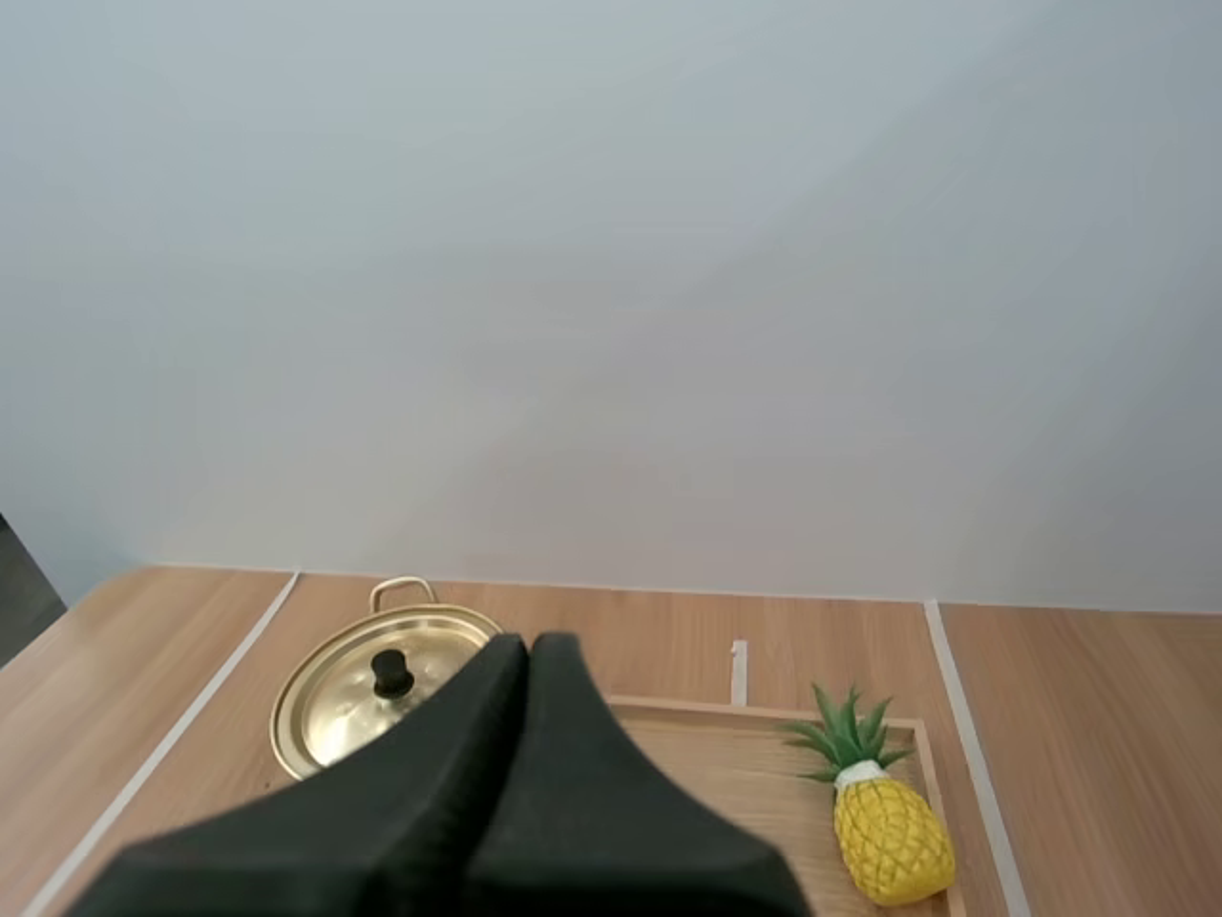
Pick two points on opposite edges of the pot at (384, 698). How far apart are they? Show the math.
Physical size ≈ 15.9 cm
Opposite edges: (278, 760), (443, 604)
Apparent size = sqrt((443 - 278)^2 + (760 - 604)^2) = 227 px
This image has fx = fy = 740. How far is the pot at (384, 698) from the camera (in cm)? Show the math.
Distance from the camera = focal length * physical size / apparent size = 740 * 15.9 / 227 = 51.8 cm
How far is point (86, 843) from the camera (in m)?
0.51
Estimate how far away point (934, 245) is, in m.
0.49
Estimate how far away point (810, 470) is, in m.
0.60
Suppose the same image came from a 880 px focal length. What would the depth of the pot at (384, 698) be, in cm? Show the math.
Distance from the camera = focal length * physical size / apparent size = 880 * 15.9 / 227 = 61.6 cm
